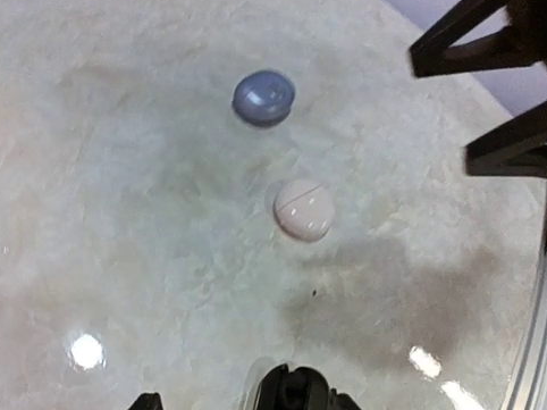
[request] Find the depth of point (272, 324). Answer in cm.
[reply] Maybe 26.0cm.
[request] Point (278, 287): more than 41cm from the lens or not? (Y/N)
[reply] N
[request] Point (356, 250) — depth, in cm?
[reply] Somewhere near 31.9cm.
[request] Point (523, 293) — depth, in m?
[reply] Roughly 0.385m.
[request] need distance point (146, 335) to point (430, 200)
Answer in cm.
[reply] 31.0cm or so.
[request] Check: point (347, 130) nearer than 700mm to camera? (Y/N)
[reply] Y
